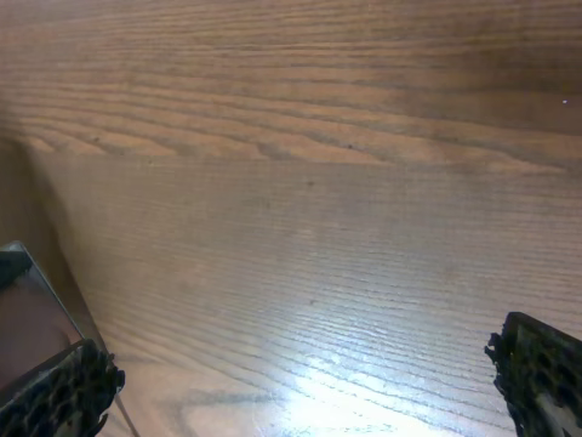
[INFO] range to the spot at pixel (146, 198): 35.5 centimeters
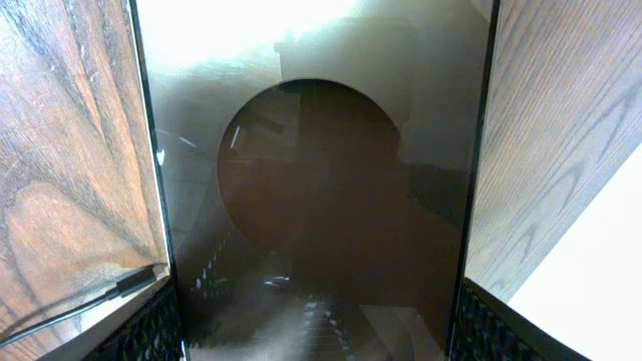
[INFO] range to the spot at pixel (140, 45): 7.1 centimeters
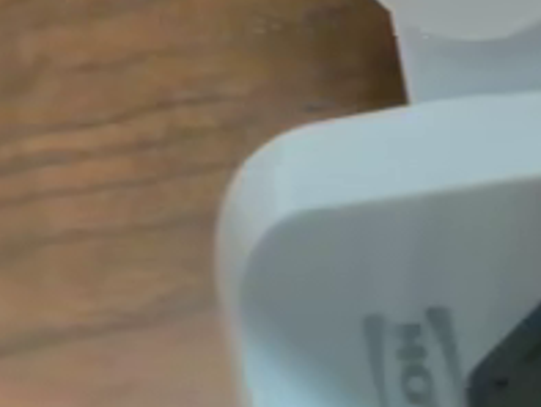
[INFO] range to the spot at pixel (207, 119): 15.4 centimeters
